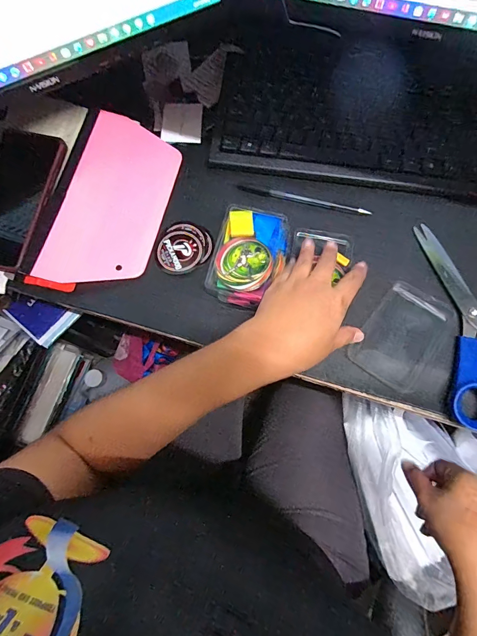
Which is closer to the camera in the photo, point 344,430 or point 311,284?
point 311,284

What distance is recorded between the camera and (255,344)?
0.942ft

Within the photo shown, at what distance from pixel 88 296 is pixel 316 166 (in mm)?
310

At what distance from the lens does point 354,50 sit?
38.7 centimetres

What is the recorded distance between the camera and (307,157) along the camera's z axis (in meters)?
0.424

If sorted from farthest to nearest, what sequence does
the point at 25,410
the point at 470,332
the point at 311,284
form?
the point at 25,410 > the point at 470,332 > the point at 311,284

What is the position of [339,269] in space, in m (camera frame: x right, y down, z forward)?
(0.107, -0.052, 0.371)

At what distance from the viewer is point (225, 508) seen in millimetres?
425

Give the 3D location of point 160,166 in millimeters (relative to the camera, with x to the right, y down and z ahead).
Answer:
(-96, -188, 433)

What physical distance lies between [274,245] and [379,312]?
0.134m

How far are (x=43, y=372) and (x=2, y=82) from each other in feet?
2.079

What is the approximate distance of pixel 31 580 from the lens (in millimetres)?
172

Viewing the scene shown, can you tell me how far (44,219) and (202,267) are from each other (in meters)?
0.191

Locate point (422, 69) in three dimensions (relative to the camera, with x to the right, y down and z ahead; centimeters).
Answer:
(20.2, -27.3, 38.4)

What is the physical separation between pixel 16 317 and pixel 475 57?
2.159ft

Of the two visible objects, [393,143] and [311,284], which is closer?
[311,284]

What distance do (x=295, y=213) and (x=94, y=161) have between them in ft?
0.820

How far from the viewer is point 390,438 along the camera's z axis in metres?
0.511

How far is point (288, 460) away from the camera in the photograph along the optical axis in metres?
0.536

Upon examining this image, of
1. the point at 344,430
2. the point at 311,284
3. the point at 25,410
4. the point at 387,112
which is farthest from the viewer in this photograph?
the point at 25,410

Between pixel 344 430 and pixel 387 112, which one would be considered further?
pixel 344 430

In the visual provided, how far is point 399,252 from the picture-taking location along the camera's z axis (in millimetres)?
396

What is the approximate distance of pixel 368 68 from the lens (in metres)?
0.392
